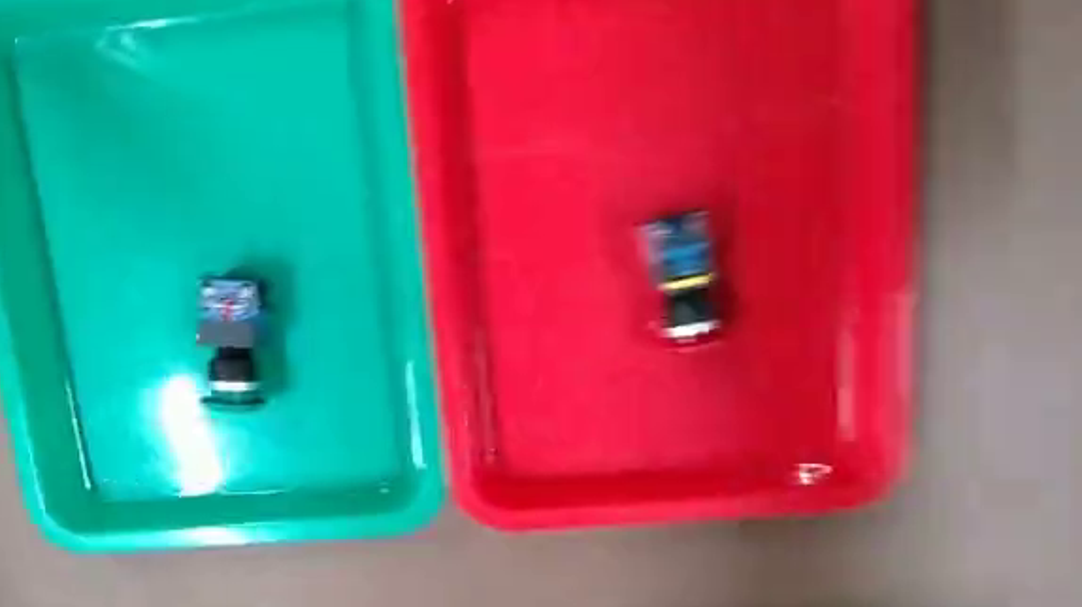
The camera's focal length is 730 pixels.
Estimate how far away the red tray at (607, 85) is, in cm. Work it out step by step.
Physical size ≈ 26.0 cm
Edges: (425, 231), (911, 231)
Size in the image = 911 − 425 = 486 px
Depth = focal length × physical size / size in the image = 730 × 26.0 / 486 = 39.1 cm
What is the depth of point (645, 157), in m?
0.413
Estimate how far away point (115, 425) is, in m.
0.464
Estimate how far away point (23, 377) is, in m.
0.433
